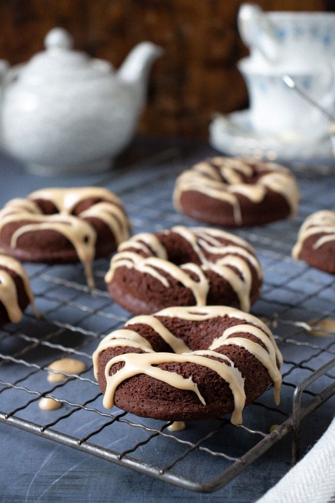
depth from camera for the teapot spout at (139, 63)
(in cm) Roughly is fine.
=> 110
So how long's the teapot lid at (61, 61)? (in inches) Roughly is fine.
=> 4
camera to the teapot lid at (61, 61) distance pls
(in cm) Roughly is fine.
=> 106
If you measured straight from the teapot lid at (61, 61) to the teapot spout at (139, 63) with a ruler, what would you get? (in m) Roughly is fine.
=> 0.09
